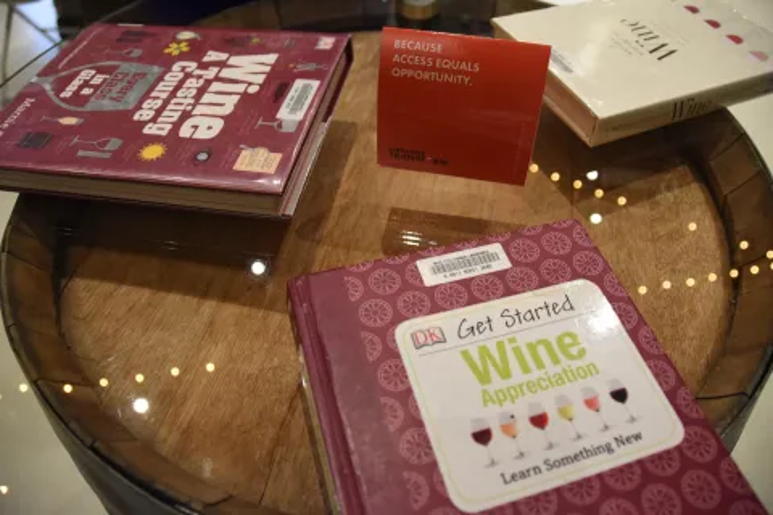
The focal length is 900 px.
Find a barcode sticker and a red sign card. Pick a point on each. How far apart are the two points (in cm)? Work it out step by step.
Barcode sticker: pixel (462, 264), depth: about 55.2 cm
Red sign card: pixel (459, 103), depth: about 60.5 cm
Offset in the image plane: about 10.8 cm
Depth offset = 60.5 - 55.2 = 5.3 cm
Total distance = sqrt(offset in the image plane^2 + depth offset^2) = sqrt(10.8^2 + 5.3^2) = 12.0 cm
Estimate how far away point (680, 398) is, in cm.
49.7
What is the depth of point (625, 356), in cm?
51.1
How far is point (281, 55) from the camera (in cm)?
68.8
